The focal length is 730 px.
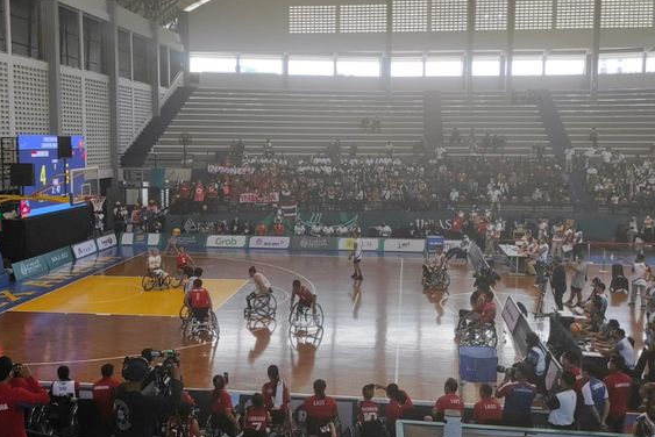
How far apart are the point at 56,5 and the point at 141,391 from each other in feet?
96.2

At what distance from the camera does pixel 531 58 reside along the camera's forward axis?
2013 inches

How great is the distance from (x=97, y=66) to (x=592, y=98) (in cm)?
3105

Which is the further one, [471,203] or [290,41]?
[290,41]

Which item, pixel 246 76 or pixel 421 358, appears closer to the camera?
pixel 421 358

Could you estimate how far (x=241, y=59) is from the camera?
52.5 m

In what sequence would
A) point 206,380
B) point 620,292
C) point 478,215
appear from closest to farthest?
point 206,380
point 620,292
point 478,215

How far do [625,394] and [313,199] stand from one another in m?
26.4

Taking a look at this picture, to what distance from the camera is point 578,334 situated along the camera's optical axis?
1531cm

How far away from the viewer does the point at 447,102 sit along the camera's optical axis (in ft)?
162

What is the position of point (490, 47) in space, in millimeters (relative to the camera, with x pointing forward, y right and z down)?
(50733, 11275, -11880)

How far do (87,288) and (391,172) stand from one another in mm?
19549

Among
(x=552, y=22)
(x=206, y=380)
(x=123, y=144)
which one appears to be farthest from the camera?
(x=552, y=22)

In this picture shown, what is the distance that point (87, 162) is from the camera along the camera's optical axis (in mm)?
37036

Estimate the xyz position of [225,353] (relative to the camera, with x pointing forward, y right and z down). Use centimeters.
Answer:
(1627, -230, 305)

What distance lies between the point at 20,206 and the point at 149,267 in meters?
6.04

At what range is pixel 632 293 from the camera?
21.6 m

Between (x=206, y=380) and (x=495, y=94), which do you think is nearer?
(x=206, y=380)

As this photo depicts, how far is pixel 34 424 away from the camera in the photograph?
10.2m

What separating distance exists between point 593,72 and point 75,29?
106 ft

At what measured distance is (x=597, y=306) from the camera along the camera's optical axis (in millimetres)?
16198

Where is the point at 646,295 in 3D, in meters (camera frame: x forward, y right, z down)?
(19.34, 8.44, 2.05)

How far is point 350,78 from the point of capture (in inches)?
2063
